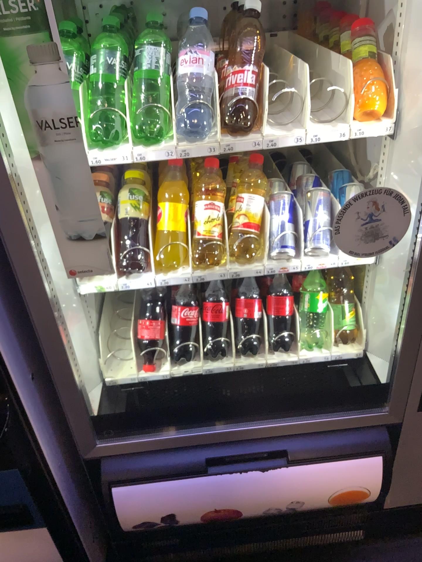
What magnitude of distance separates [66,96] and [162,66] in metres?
0.25

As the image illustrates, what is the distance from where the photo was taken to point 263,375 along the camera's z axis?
120 centimetres

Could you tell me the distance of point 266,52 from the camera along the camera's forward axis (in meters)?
0.99

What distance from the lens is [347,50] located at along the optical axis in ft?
2.85

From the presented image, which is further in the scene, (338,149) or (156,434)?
(338,149)

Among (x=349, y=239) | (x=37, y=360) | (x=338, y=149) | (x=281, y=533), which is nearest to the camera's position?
(x=349, y=239)

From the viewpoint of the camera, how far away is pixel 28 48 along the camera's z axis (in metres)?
0.62

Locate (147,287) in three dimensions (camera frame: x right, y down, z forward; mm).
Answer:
(-142, 29, 1068)

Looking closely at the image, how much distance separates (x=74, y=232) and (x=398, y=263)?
63 centimetres

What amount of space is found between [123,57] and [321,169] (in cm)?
64

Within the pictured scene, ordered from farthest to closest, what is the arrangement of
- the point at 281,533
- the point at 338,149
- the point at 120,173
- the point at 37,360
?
the point at 281,533 > the point at 338,149 > the point at 120,173 > the point at 37,360

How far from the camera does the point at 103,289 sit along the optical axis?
106 cm

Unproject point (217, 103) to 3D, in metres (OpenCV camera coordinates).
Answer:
(0.01, -0.32, 0.88)

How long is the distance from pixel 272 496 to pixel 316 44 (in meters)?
0.99

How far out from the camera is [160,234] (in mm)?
976

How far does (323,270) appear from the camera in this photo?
1178 millimetres

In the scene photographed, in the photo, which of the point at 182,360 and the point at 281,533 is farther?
the point at 281,533

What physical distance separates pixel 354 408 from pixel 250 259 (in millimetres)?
393

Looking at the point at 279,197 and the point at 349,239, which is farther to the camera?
the point at 279,197

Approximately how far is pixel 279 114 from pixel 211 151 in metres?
0.19

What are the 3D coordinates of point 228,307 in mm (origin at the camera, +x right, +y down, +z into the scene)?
(46, 80, 1156)

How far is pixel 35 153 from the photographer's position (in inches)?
27.2

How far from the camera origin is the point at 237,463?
39.3 inches
